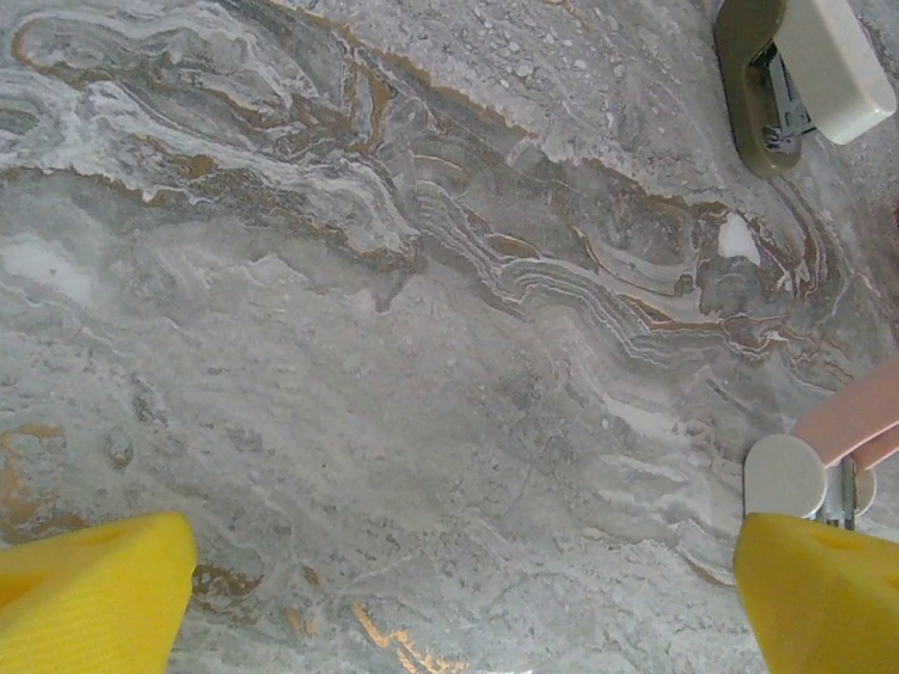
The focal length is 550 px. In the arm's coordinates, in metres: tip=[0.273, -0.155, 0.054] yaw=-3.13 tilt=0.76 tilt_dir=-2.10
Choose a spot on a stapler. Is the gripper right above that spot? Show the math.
Stapler: at (762, 87)
Spot straight below the gripper: (387, 517)
Offset right in the picture ≈ 0.133 m
Offset up in the picture ≈ 0.142 m
Picture right, in the arm's axes = (cos(yaw), sin(yaw)) = (cos(-3.13), sin(-3.13)) = (-1.000, -0.012)
Picture up, in the arm's axes = (-sin(yaw), cos(yaw)) = (0.012, -1.000)
Move = offset right * picture right + offset up * picture up = 0.133 * (-1.000, -0.012) + 0.142 * (0.012, -1.000) = (-0.131, -0.144) m
Target = tip + move = (0.273, -0.155) + (-0.131, -0.144) = (0.142, -0.299) m
Distance to move = sqrt((-0.131)^2 + (-0.144)^2) = 0.195 m
Lined up (within 0.02 m)? 0.195 >= 0.02, so no
